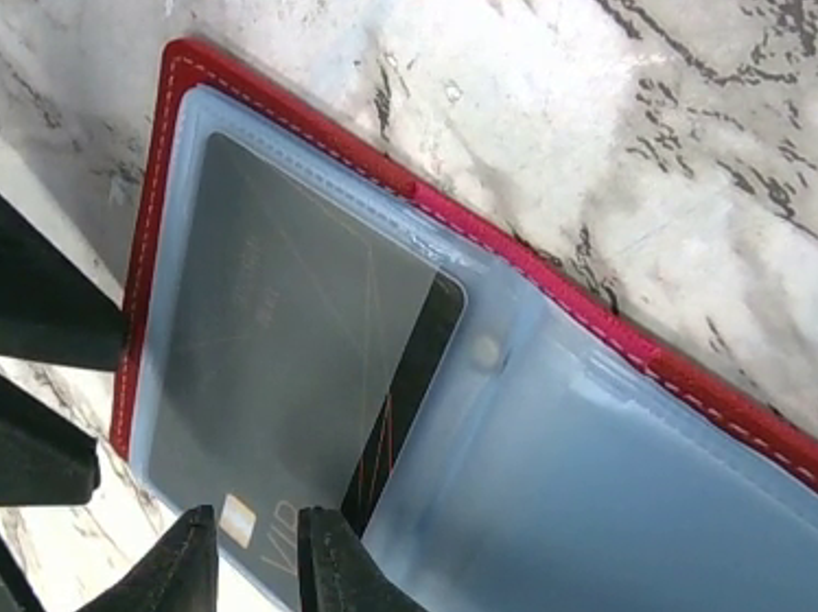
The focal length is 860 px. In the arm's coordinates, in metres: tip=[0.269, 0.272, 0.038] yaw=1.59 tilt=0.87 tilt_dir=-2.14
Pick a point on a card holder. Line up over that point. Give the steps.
Card holder: at (591, 505)
Spot straight below the gripper: (311, 500)
Gap right in the picture ≈ 0.049 m
Gap up in the picture ≈ 0.016 m
Picture right, in the arm's axes = (cos(yaw), sin(yaw)) = (cos(1.59), sin(1.59)) = (-0.019, 1.000)
Picture up, in the arm's axes = (-sin(yaw), cos(yaw)) = (-1.000, -0.019)
Move = gap right · picture right + gap up · picture up = 0.049 · (-0.019, 1.000) + 0.016 · (-1.000, -0.019) = (-0.017, 0.049) m
New position = tip + move = (0.269, 0.272) + (-0.017, 0.049) = (0.252, 0.321) m
Length of the move = √((-0.017)² + 0.049²) = 0.052 m
Lined up already (within 0.02 m)? 0.052 ≥ 0.02, so no
